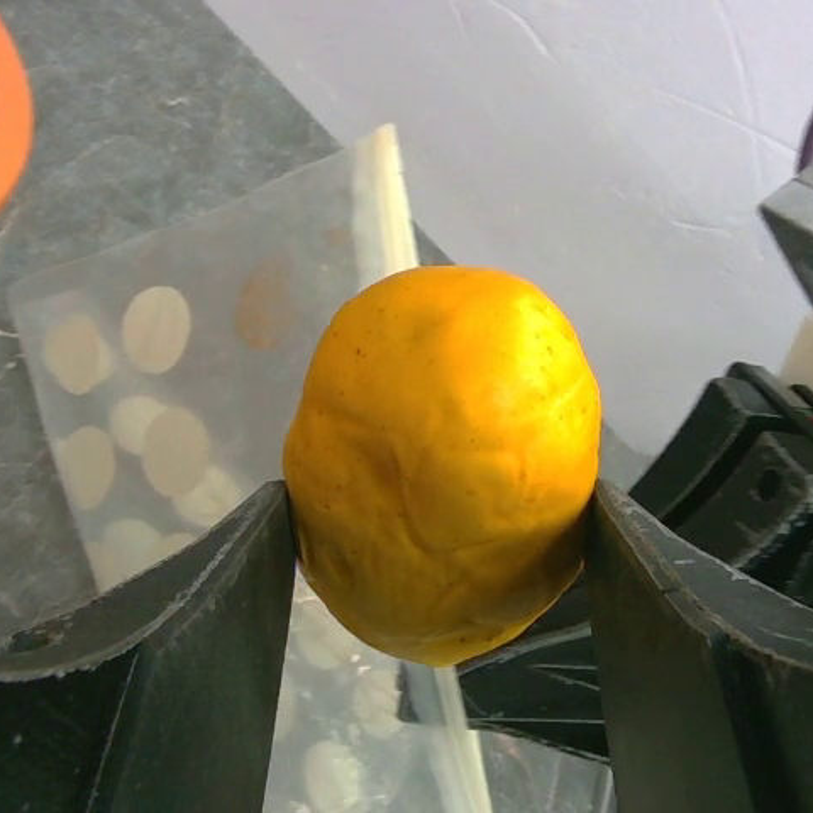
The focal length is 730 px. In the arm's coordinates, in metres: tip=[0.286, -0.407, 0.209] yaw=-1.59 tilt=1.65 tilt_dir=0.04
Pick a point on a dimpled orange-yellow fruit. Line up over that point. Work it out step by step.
Dimpled orange-yellow fruit: at (441, 444)
Where the gripper would land: (440, 500)
Error right in the picture ≈ -0.022 m
Error up in the picture ≈ -0.017 m (measured parallel to the ground, though from here the point appears above the landing spot)
Picture right, in the arm's axes = (cos(yaw), sin(yaw)) = (cos(-1.59), sin(-1.59)) = (-0.019, -1.000)
Picture up, in the arm's axes = (-sin(yaw), cos(yaw)) = (1.000, -0.019)
Move = error right · picture right + error up · picture up = -0.022 · (-0.019, -1.000) + (-0.017) · (1.000, -0.019) = (-0.017, 0.022) m
New position = tip + move = (0.286, -0.407) + (-0.017, 0.022) = (0.269, -0.385) m
Distance to move = √((-0.017)² + 0.022²) = 0.028 m
Lined up already (within 0.02 m)? 0.028 ≥ 0.02, so no
